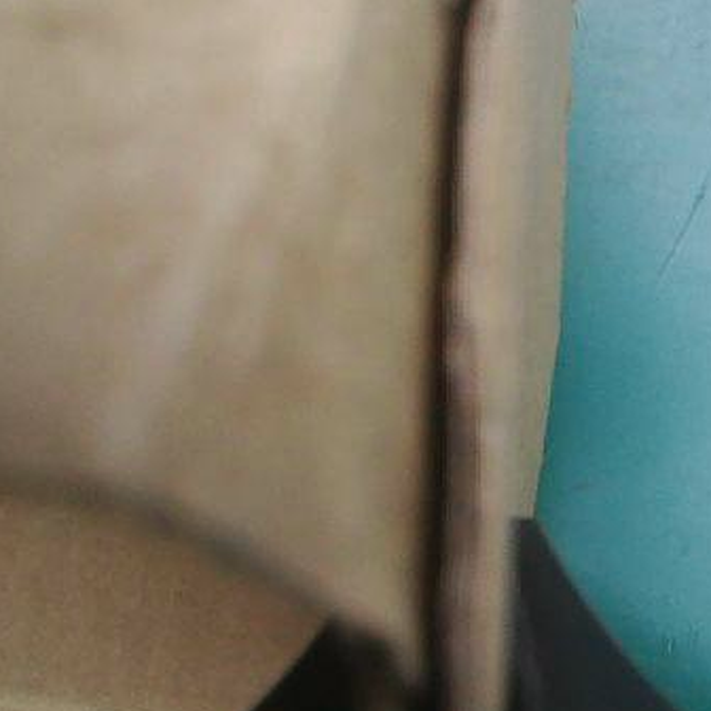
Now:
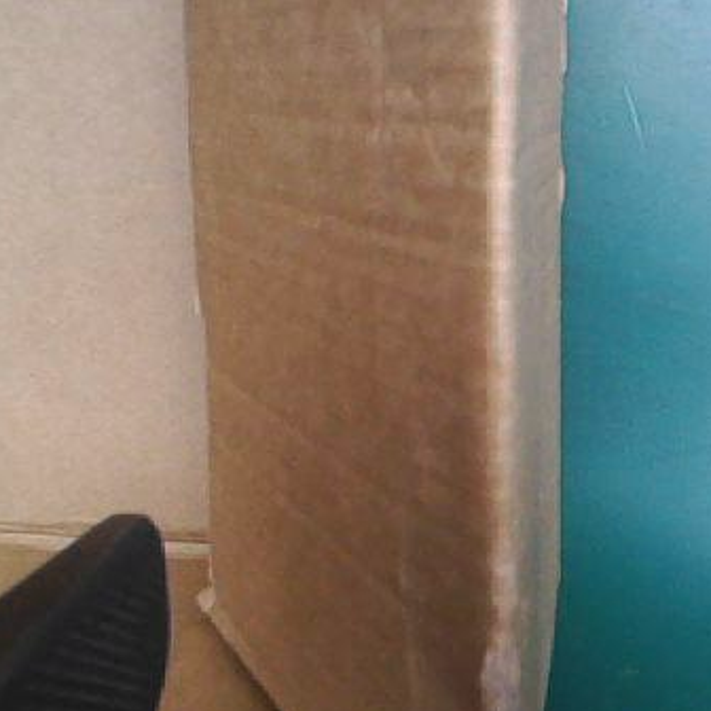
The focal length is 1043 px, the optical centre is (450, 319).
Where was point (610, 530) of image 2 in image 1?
[565, 365]
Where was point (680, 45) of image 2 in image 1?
out of view
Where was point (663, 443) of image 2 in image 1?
[608, 289]
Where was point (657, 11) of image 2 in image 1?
out of view
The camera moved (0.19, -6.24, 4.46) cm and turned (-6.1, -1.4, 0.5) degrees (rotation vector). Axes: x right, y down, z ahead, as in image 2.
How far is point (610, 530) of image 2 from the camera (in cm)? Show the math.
Match in image 1: (565, 365)
Lens distortion: small
Without the rotation = (565, 365) rotated by (6.1, 1.4, -0.5) degrees = (591, 253)
Shift in y = 253 - 530 = -277 px
Pixels from centre = 253 - 319 = -66 px
Depth = (focal length · move down - pixels from centre · move ahead) / shift = (1043 · (-6.24) - (-66) · 4.46) / (-277) = (-6508.32 - (-294.36)) / (-277) = -6213.96 / (-277) = 22.4 cm
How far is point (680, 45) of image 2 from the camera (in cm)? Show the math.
Match in image 1: out of view, so can't triangulate
Depth by eye ≈ 20.7 cm
